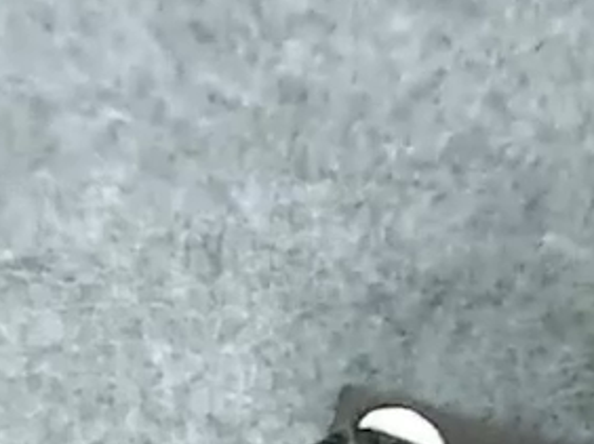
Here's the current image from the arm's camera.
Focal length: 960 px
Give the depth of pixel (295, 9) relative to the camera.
About 4.5 inches
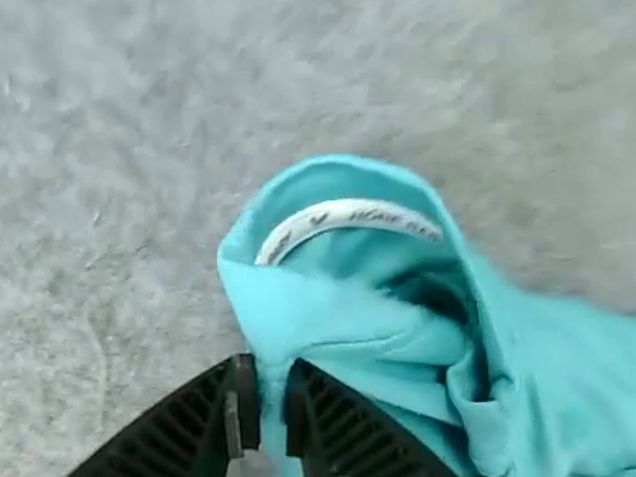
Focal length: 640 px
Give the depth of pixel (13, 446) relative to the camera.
About 7.1 inches
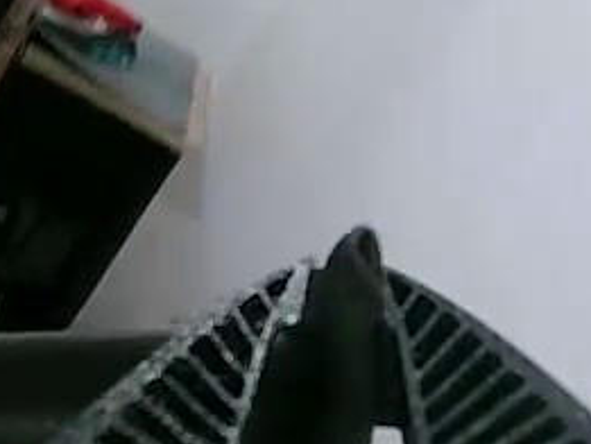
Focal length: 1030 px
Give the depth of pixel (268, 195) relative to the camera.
About 56.7 inches
